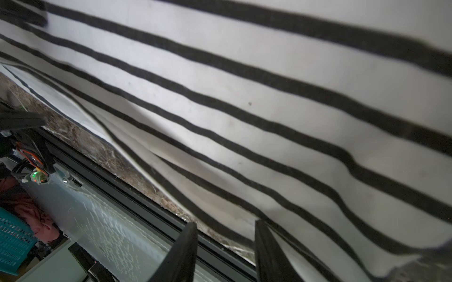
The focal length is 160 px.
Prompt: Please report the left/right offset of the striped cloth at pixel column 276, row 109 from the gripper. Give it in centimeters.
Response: 2.2 centimeters to the right.

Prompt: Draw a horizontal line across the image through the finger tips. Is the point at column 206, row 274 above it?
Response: No.

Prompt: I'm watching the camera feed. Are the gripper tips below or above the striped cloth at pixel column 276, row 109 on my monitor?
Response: Below.

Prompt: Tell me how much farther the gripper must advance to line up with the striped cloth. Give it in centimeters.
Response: 0.6 centimeters.

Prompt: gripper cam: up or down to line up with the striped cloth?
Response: Up.

